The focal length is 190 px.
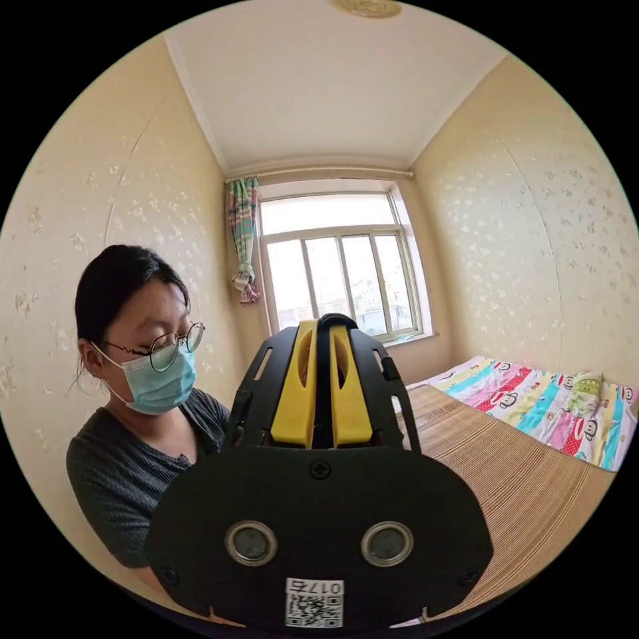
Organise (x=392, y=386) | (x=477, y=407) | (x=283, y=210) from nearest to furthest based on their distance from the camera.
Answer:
1. (x=392, y=386)
2. (x=477, y=407)
3. (x=283, y=210)

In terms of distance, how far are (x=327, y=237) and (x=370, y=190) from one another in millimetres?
994

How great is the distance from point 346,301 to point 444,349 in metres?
1.30

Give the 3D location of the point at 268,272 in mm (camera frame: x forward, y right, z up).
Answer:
(1941, -558, 588)

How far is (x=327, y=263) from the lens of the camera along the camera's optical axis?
2.04 m

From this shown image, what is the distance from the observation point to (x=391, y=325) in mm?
2103

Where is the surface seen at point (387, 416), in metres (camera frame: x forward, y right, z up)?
(0.064, 0.025, -0.034)

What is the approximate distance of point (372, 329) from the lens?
209.6 cm

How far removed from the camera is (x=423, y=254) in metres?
1.91

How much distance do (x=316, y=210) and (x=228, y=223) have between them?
3.494 ft

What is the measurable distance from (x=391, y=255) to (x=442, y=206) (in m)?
0.87

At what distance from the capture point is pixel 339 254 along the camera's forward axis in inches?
80.96

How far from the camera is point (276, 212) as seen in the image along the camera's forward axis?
6.589 feet

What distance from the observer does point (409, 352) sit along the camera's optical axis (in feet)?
6.24

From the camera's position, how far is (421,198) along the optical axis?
186.7 centimetres

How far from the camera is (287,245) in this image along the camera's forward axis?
6.581ft

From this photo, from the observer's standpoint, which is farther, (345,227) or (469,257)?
(345,227)

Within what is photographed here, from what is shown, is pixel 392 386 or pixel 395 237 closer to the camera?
pixel 392 386

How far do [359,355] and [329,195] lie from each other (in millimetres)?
2630

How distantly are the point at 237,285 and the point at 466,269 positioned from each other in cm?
235.2

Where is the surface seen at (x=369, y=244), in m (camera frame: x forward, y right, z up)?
(2.097, 0.604, 0.993)

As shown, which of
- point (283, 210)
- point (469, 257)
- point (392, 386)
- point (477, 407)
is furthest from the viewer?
point (283, 210)

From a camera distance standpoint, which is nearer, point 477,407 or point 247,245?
point 477,407
